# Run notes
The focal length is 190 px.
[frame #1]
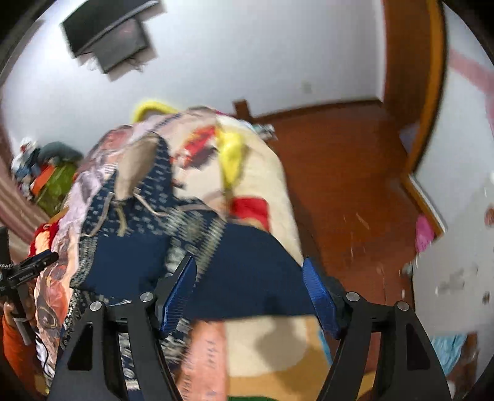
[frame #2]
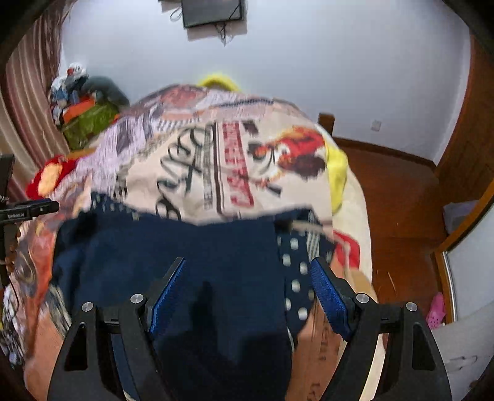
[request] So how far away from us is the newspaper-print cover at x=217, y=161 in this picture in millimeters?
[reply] 339
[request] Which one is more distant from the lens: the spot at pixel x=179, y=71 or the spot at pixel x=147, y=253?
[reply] spot at pixel x=179, y=71
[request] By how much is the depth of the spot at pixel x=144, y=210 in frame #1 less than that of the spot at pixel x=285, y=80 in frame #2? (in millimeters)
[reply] 742
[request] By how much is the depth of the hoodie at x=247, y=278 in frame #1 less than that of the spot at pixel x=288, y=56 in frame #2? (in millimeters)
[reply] 717
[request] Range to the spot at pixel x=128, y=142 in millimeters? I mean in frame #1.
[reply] 612
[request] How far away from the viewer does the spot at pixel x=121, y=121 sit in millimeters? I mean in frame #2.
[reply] 533
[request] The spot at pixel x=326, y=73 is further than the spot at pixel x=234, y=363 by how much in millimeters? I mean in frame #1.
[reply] 1047
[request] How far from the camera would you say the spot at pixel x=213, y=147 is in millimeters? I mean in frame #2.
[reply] 360
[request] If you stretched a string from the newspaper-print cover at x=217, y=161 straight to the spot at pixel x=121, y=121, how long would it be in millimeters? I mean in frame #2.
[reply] 517
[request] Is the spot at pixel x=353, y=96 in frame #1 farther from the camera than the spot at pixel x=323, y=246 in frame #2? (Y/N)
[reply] Y
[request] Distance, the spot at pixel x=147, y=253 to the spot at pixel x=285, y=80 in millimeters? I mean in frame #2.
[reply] 1370
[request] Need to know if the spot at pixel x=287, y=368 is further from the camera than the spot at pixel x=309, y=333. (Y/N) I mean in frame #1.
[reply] N
